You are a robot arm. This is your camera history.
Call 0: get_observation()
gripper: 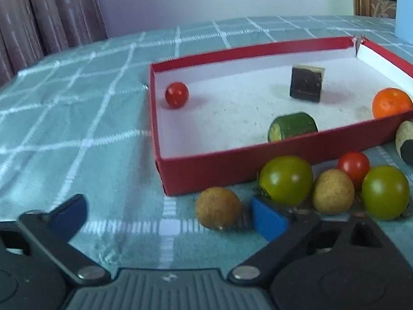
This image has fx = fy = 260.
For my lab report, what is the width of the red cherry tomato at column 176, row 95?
0.026 m.
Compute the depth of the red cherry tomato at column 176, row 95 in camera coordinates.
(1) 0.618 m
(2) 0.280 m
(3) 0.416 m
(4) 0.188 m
(2) 0.280 m
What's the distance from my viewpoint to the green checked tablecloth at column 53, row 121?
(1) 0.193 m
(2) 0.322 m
(2) 0.322 m
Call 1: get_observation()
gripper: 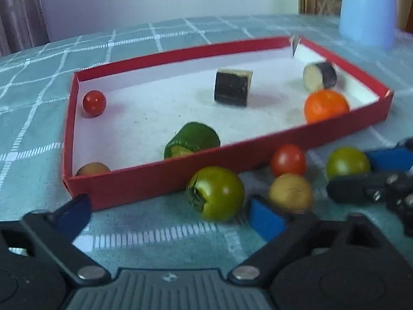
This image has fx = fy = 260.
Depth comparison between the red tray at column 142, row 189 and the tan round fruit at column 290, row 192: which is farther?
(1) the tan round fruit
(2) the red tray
(2) the red tray
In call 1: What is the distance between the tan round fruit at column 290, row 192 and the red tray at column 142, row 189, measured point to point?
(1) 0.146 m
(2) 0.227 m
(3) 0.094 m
(3) 0.094 m
